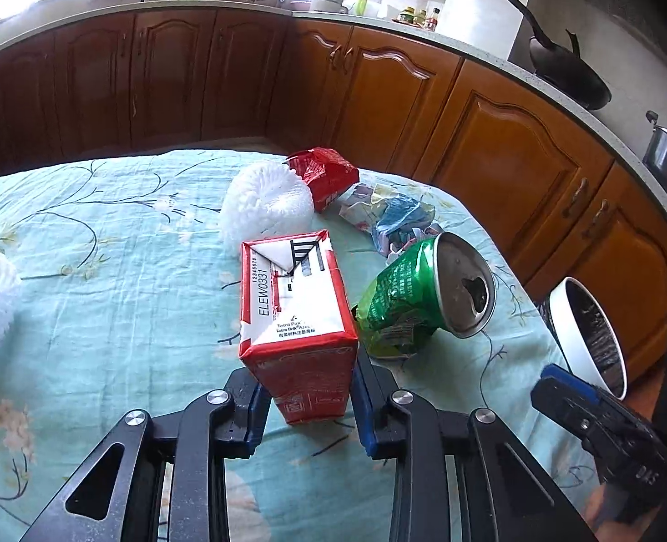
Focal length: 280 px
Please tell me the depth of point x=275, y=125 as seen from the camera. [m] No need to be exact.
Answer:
Its depth is about 1.26 m.
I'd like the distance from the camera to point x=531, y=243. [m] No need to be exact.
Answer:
Around 0.56 m.
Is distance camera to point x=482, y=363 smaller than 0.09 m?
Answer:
nope
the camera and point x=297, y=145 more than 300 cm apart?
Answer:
nope
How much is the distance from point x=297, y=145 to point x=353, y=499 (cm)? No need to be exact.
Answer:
128 cm or so.
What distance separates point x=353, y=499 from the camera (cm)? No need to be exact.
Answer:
Close to 11 cm.
